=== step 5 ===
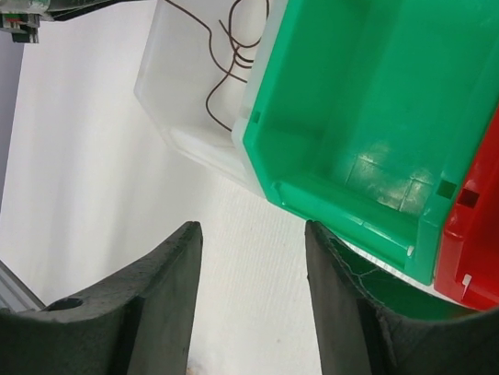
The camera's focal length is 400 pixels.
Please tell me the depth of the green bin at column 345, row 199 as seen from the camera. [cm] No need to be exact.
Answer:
25 cm
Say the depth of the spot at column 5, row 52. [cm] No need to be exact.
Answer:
64 cm
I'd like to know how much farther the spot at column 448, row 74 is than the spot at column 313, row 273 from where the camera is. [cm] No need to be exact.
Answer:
12 cm
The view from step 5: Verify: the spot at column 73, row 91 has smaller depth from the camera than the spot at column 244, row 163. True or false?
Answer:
False
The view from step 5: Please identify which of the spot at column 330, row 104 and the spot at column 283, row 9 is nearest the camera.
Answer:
The spot at column 283, row 9
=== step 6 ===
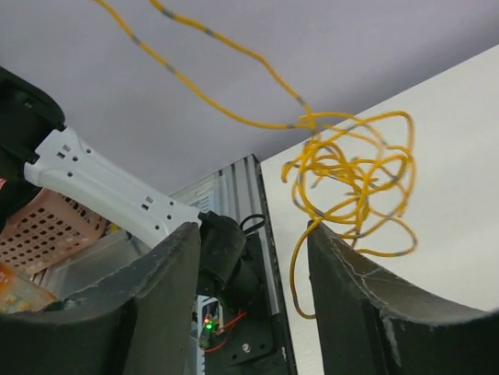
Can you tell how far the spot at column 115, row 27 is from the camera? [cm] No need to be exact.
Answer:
62 cm
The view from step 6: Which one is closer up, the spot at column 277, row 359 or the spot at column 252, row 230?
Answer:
The spot at column 277, row 359
